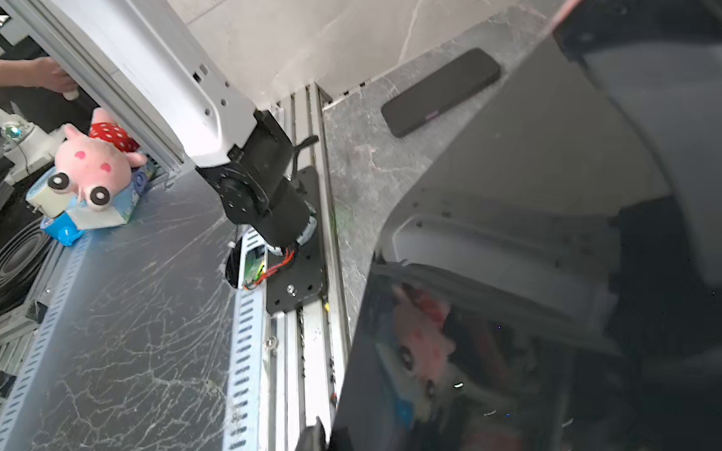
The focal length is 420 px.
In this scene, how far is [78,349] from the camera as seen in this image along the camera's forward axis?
57.0cm

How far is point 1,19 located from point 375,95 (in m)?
0.663

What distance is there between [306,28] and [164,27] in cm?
38.3

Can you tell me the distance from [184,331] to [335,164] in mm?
266

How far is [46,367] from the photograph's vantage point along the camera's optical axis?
57.7cm

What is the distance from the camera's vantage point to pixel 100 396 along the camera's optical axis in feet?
1.629

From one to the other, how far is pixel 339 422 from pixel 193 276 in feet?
1.668

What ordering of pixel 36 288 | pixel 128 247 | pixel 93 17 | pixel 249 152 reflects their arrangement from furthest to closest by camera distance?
1. pixel 36 288
2. pixel 128 247
3. pixel 249 152
4. pixel 93 17

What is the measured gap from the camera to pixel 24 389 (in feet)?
1.876

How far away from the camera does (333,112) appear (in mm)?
639

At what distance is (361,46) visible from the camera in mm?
694

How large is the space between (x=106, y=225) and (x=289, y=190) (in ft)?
1.471

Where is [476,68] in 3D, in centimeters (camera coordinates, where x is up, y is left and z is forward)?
(18.6, -14.5, 52.8)

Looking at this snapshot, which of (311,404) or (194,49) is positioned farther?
(311,404)

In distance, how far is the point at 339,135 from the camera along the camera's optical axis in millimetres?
594

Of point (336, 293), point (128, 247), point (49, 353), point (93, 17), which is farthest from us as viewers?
point (128, 247)

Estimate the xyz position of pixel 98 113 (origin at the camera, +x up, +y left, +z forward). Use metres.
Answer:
(0.195, 0.484, 0.765)

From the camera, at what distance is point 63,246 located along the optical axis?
771mm

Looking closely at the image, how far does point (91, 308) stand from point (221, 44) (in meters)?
0.420

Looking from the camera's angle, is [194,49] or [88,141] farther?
[88,141]

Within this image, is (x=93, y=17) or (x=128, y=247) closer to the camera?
(x=93, y=17)

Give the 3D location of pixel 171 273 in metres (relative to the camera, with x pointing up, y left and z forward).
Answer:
(-0.060, 0.257, 0.572)

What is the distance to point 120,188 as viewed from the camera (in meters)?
0.703
